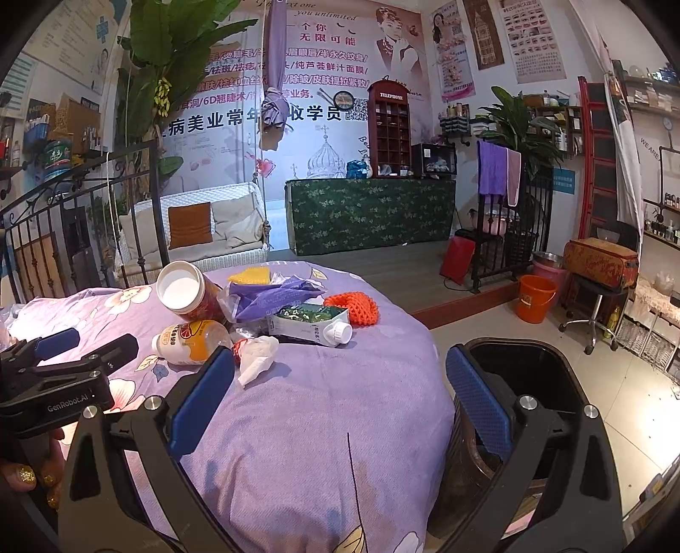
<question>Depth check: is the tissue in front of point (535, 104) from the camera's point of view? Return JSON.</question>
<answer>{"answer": true}</answer>
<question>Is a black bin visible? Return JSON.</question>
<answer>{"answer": true}</answer>
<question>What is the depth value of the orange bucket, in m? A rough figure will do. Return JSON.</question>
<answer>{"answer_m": 1.4}</answer>
